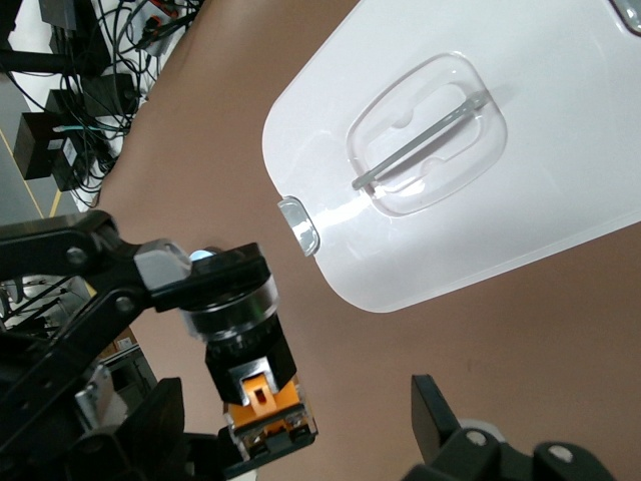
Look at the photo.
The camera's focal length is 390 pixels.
| measured distance the switch at (262,393) to the surface at (379,316) | 465 mm. |
| camera range to the switch at (262,393) | 129 mm. |
| sensor-to-surface at (420,123) distance | 303 mm. |
